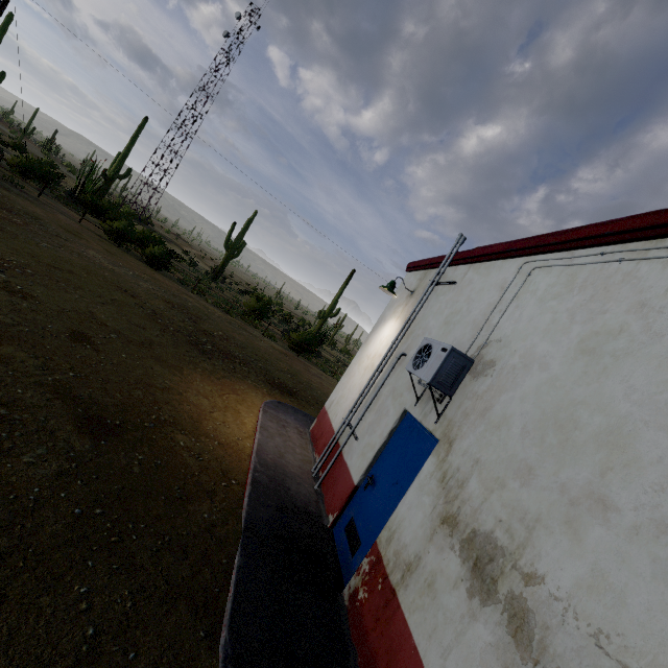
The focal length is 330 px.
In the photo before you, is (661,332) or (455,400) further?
(455,400)

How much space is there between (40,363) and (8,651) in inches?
151

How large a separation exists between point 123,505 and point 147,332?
5836mm

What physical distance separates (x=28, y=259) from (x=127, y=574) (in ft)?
29.6

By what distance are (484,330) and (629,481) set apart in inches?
95.3

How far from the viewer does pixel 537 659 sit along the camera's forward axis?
6.75ft

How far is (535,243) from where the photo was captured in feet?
13.9

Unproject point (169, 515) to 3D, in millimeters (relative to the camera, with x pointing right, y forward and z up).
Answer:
(-1819, 3695, -2004)

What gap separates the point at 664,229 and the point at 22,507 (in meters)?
5.91

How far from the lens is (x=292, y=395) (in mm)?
11039

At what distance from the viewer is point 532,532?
2.48 metres

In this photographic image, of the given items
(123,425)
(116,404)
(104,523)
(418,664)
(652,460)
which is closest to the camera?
(652,460)

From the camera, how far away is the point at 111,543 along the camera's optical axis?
3.00 meters

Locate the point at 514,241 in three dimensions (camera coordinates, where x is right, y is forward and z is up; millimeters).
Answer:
(2537, 4707, 1302)

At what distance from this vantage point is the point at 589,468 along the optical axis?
93.7 inches

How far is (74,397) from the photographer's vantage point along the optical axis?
14.9 feet

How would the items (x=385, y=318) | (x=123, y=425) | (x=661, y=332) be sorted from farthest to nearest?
(x=385, y=318) → (x=123, y=425) → (x=661, y=332)

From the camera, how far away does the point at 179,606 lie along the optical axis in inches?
112

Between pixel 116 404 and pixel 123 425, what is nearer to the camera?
pixel 123 425

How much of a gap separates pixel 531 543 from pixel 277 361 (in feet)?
41.2

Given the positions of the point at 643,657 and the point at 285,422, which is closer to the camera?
the point at 643,657

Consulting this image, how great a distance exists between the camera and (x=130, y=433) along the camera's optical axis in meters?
4.54

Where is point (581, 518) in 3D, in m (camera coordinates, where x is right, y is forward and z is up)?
(1.67, 2.25, -1.24)
